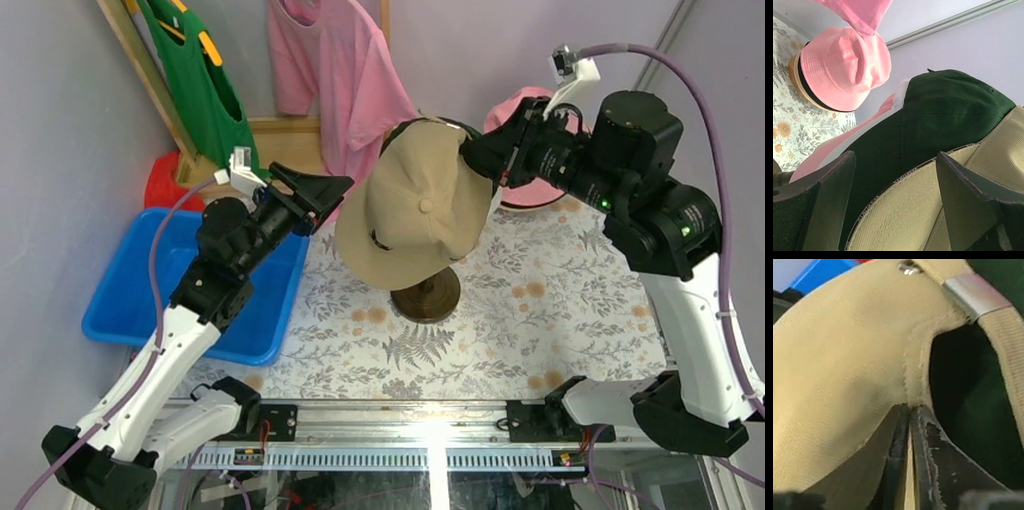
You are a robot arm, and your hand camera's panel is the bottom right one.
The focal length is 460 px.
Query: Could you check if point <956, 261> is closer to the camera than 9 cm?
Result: Nope.
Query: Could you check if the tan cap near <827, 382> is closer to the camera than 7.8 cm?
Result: Nope.
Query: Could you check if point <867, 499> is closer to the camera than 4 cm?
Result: Nope.
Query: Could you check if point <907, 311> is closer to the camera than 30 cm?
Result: Yep.
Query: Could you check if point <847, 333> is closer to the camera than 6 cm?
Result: Nope.
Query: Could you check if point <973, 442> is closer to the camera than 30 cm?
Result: Yep.
